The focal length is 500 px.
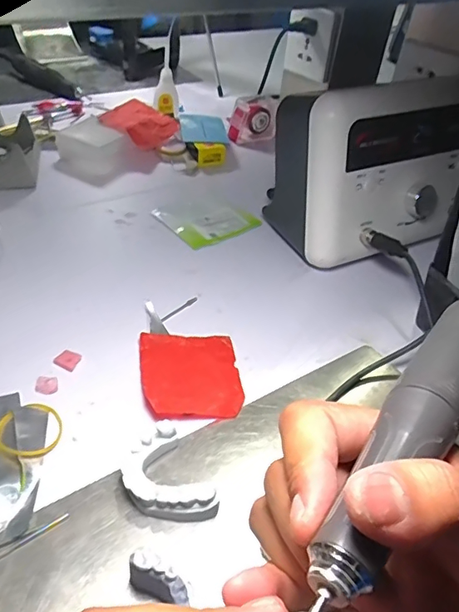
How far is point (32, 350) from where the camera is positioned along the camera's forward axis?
0.370 m

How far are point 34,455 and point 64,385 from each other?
57mm

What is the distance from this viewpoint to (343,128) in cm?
40.4

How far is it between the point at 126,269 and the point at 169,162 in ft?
0.727

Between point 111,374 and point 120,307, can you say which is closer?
point 111,374

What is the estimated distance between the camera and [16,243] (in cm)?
46.2

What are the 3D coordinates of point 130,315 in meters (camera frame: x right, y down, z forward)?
(-0.081, 0.007, 0.404)

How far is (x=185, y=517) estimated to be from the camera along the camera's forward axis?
27.8 centimetres

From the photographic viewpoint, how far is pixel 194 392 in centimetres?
34.3

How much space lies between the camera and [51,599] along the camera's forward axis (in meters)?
0.245

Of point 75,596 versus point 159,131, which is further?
point 159,131

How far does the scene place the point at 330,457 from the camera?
0.170 metres

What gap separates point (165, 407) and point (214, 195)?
30.8 centimetres

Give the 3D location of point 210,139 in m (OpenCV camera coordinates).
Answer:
(-0.023, -0.208, 0.624)

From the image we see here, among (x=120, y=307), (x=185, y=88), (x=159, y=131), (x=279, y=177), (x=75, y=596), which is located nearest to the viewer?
(x=75, y=596)

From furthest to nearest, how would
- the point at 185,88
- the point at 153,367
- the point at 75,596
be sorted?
the point at 185,88 > the point at 153,367 > the point at 75,596

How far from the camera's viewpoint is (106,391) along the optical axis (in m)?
0.350

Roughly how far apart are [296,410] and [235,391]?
172 millimetres

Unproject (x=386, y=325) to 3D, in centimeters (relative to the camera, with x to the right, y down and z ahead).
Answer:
(13.6, 1.7, 43.1)

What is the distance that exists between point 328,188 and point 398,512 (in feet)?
1.100

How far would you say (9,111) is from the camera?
0.687 m

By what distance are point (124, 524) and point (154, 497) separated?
24mm
